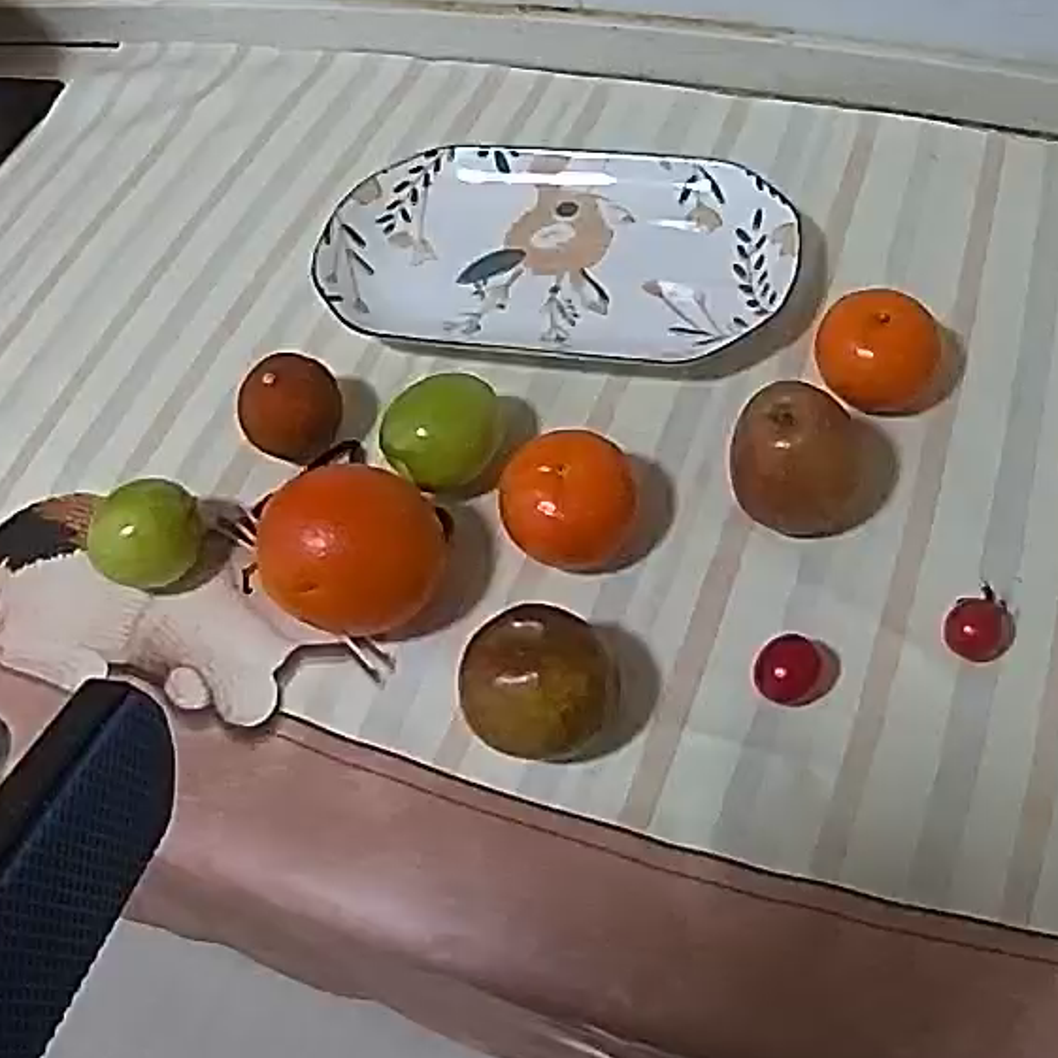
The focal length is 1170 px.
Query: Width of the orange at 572,493 please.
(a) 3 centimeters (b) 4 centimeters (c) 6 centimeters
Result: (c)
Query: What's the distance to the floral oval plate from the camera position?
(a) 34 centimeters (b) 67 centimeters (c) 17 centimeters
Result: (b)
Query: What would the floral oval plate measure tip to tip?
(a) 60 centimeters (b) 28 centimeters
Result: (b)
